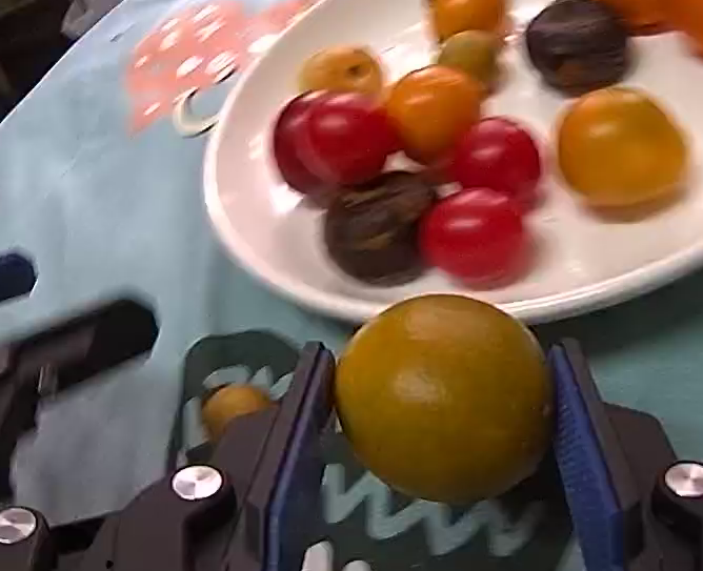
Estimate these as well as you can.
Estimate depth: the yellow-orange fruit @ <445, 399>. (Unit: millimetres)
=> 103
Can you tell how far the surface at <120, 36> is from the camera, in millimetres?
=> 482
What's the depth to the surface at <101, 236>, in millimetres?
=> 319
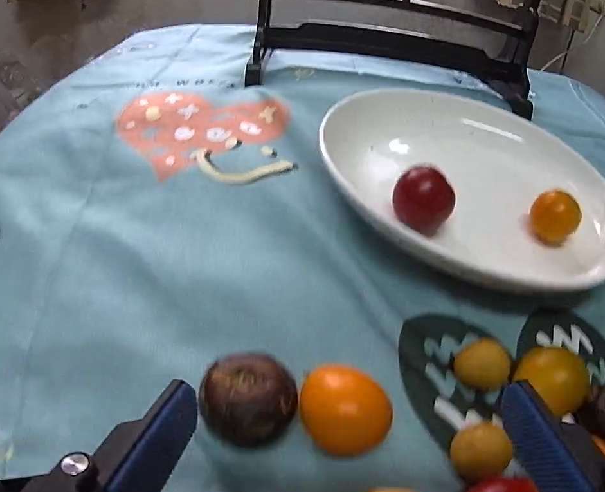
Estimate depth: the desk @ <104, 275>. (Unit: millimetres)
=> 206
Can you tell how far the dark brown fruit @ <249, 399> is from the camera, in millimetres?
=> 146
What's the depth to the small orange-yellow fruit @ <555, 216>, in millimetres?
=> 233
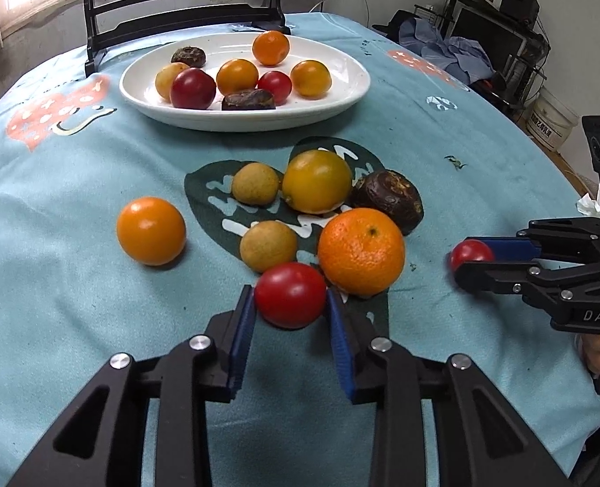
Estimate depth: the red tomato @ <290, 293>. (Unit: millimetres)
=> 109
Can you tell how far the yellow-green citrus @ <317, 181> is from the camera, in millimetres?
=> 143
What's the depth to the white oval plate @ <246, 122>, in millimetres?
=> 163
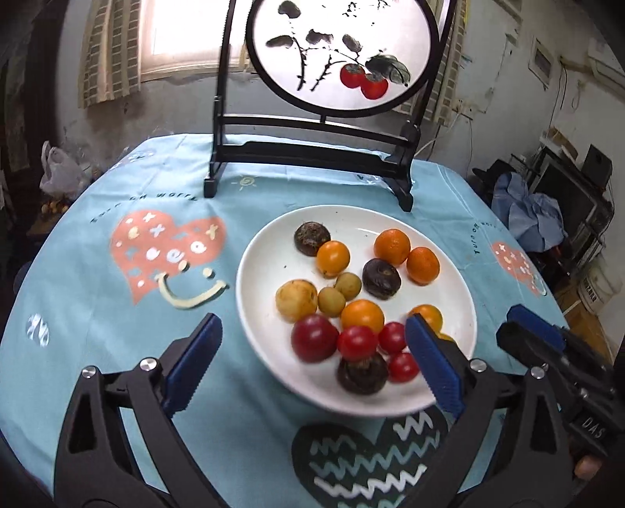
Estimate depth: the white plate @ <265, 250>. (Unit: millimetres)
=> 250
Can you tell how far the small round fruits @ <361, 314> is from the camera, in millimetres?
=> 192
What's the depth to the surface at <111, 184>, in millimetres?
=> 302
